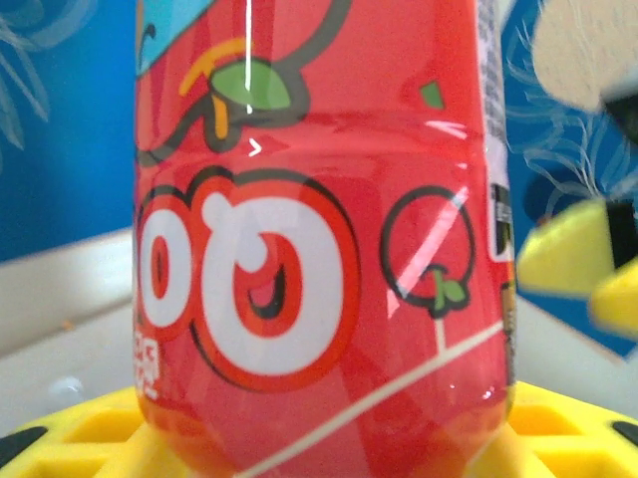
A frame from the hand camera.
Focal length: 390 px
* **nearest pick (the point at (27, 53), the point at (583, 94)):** the point at (27, 53)
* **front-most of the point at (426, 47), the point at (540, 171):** the point at (426, 47)
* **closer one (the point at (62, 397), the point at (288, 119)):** the point at (288, 119)
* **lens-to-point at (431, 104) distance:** 6 centimetres
